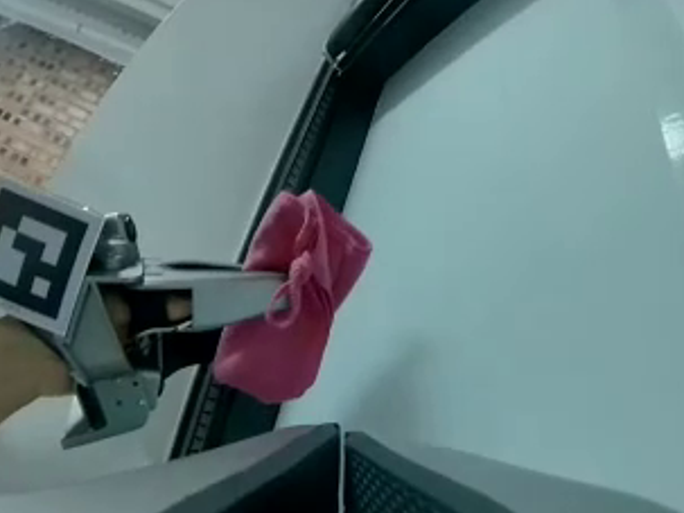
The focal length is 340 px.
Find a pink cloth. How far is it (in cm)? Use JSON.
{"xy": [269, 358], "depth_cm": 22.1}
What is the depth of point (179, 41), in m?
0.470
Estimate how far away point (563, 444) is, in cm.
12.4
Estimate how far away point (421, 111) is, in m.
0.381
